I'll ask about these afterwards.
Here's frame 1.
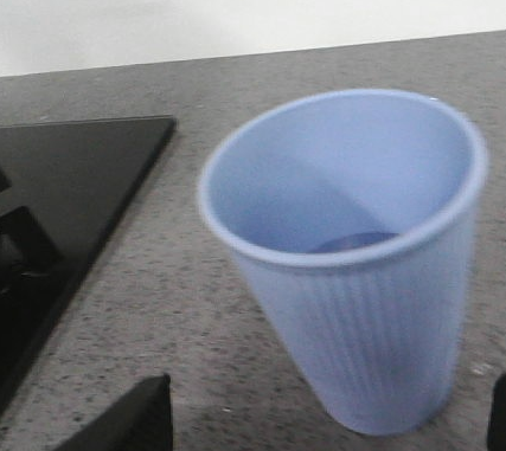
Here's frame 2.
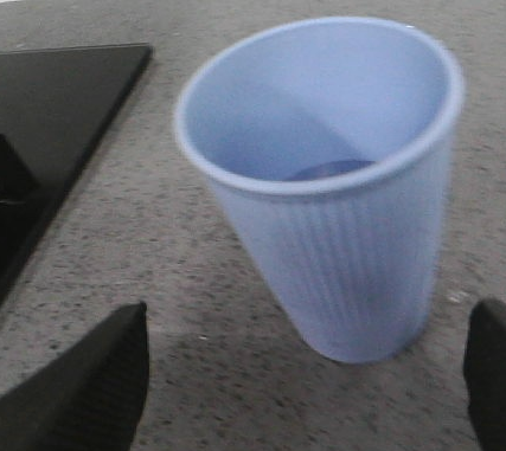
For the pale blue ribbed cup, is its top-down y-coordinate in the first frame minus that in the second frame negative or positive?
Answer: positive
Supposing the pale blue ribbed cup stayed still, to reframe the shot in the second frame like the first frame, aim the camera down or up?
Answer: up
